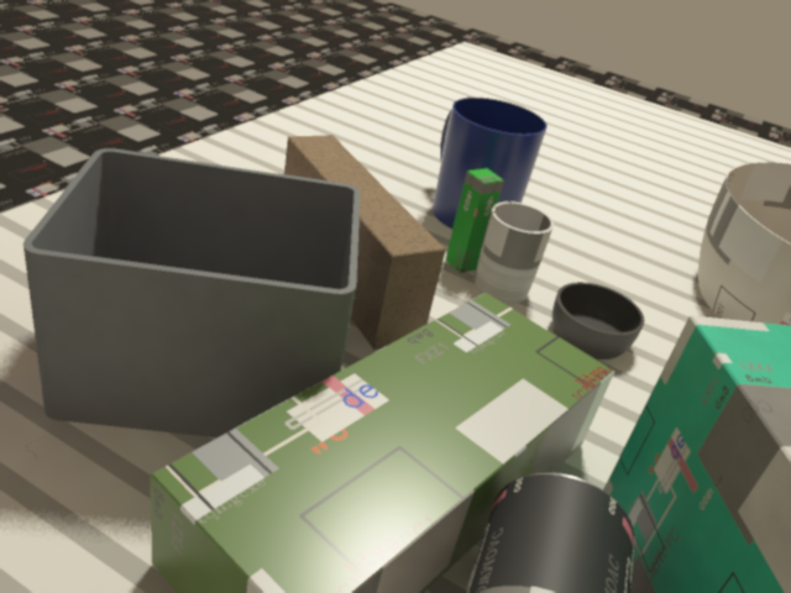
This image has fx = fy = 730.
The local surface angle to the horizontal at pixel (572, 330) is 85°.
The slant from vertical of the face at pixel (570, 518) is 86°.
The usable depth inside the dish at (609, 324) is 2.3 cm.
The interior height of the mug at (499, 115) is 9.4 cm.
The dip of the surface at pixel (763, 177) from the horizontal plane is 89°.
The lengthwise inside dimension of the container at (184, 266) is 14.7 cm.
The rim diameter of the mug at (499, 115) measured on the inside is 7.9 cm.
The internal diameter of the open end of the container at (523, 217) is 4.3 cm.
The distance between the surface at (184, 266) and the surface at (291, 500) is 22.1 cm.
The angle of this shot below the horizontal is 34°.
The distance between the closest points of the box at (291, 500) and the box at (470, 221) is 11.5 cm.
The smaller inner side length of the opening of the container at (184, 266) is 11.1 cm.
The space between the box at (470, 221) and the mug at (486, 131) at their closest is 3.7 cm.
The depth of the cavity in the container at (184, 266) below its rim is 10.1 cm.
